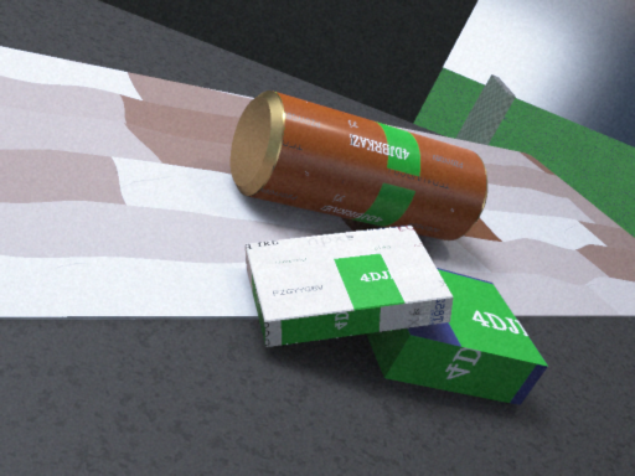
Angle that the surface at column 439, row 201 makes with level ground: 78 deg
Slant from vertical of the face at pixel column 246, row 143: 0 deg
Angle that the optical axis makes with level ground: 25 deg
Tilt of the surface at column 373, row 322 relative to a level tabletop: 90 deg
